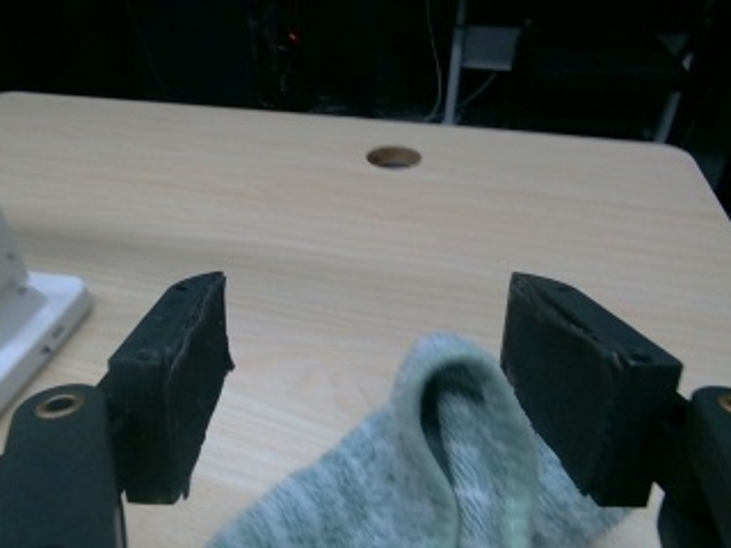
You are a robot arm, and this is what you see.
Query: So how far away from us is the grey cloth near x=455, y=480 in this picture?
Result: About 16.1 cm.
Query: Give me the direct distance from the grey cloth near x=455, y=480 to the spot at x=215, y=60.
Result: About 181.9 cm.
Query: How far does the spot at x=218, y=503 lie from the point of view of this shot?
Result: About 19.7 cm.
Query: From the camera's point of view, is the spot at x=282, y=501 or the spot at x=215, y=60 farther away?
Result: The spot at x=215, y=60.
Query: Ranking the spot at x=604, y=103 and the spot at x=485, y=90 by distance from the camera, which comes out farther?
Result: The spot at x=485, y=90.
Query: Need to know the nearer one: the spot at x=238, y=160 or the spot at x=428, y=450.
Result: The spot at x=428, y=450.
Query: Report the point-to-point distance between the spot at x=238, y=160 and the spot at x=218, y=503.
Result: About 32.0 cm.
